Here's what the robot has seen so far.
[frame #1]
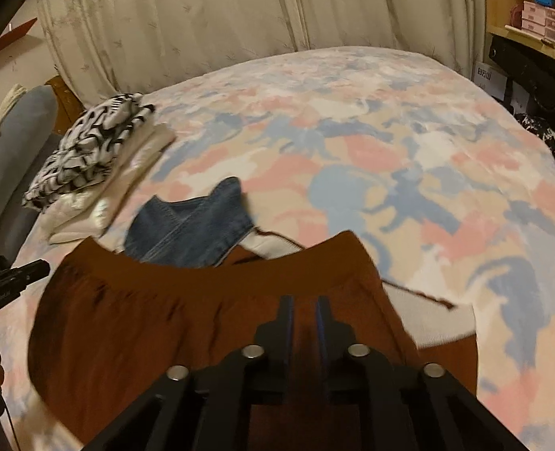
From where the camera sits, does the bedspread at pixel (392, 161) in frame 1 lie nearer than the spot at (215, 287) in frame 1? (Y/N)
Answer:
N
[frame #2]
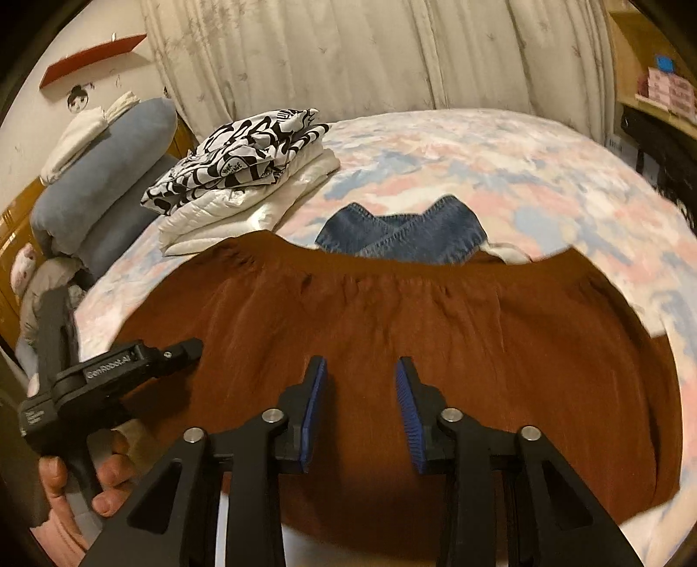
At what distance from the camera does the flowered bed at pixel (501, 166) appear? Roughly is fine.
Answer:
0.41 metres
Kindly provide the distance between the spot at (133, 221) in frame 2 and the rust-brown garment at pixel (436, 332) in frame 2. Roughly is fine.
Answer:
1.00 metres
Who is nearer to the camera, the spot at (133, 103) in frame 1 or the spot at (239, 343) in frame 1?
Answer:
the spot at (239, 343) in frame 1
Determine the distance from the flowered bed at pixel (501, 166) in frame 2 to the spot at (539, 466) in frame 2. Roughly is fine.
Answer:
0.51 metres
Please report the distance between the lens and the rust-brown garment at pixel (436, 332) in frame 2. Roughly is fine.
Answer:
0.21 metres
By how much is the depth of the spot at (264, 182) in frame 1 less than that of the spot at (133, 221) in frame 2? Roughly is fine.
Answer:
0.34 metres
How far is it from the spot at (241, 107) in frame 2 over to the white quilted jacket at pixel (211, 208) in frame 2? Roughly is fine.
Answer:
1.39 metres
